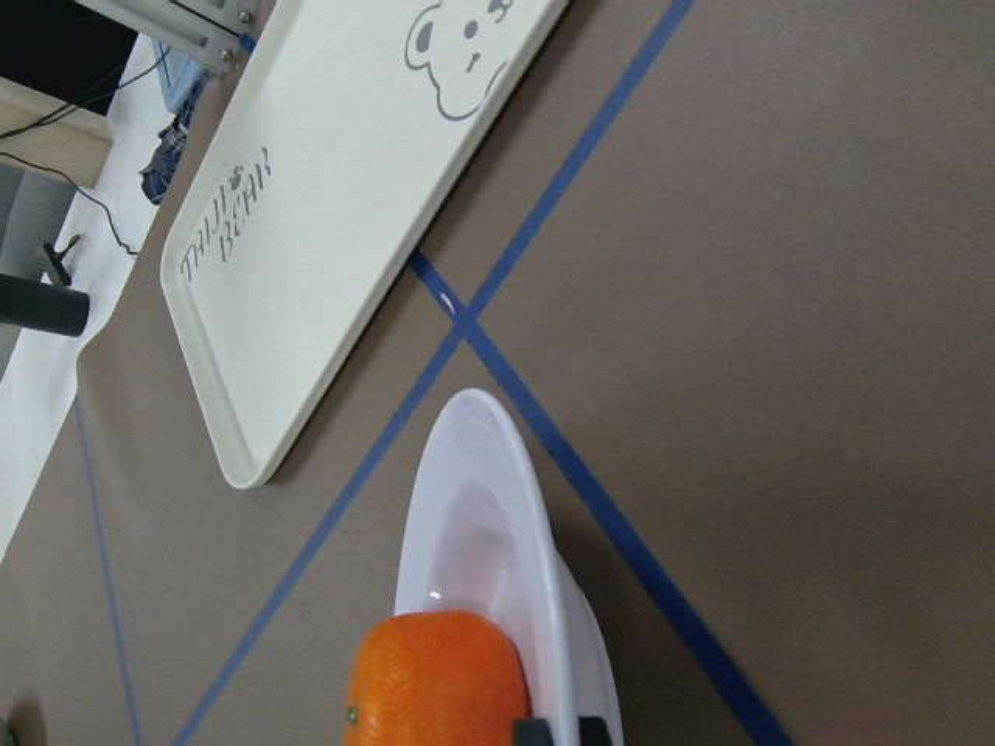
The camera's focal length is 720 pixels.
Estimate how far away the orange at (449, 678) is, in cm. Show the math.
Actual size ≈ 4.9 cm
Edge pixels: (350, 678), (524, 678)
Size in pixels = 524 - 350 = 174 px
Depth = focal length × actual size / size in pixels = 720 × 4.9 / 174 = 20.3 cm
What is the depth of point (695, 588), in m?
0.230
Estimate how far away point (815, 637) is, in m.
0.203
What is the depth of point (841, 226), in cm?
21.8
